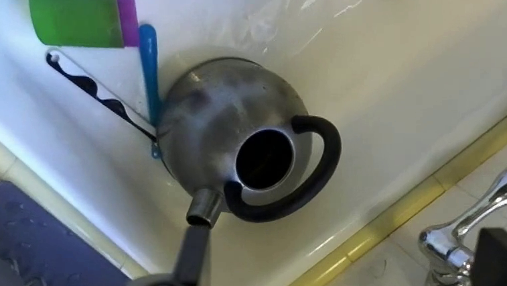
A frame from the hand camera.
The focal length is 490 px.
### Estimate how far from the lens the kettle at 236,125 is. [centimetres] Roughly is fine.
56

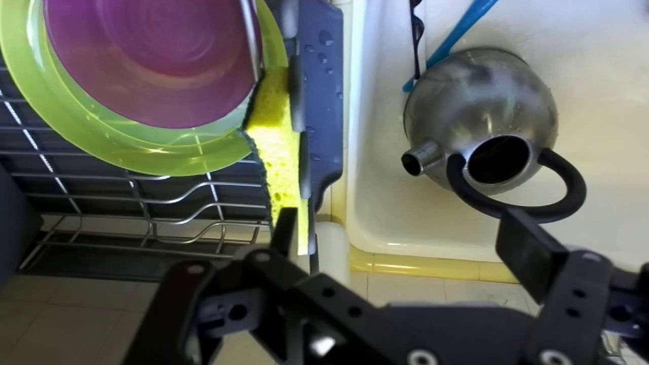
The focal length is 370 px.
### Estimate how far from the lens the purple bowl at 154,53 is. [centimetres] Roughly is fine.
28

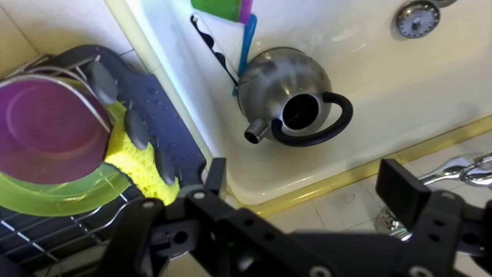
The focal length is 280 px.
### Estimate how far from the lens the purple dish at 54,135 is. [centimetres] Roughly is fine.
35

